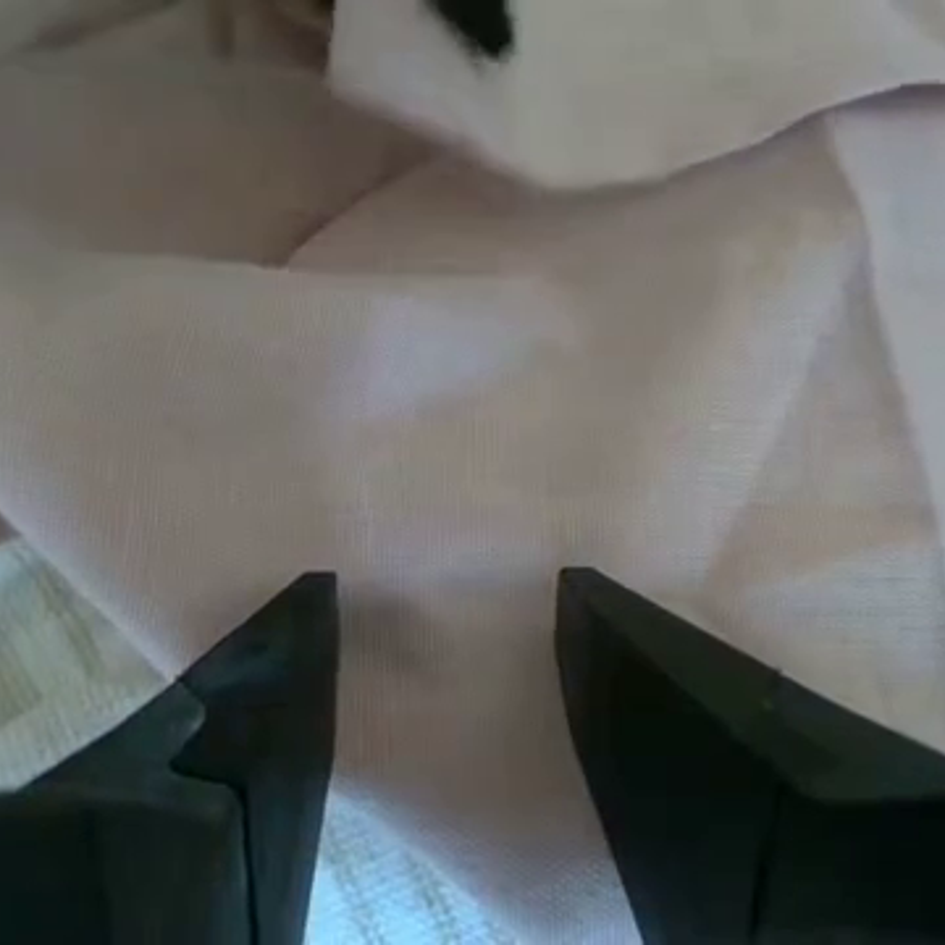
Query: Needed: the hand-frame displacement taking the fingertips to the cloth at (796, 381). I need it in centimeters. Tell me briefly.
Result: The cloth at (796, 381) is 5.5 centimeters to the right, 2.3 centimeters up and 3.3 centimeters forward.
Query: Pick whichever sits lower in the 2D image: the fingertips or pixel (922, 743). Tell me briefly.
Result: Pixel (922, 743) is lower in the 2D image.
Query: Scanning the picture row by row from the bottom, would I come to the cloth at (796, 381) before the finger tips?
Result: No.
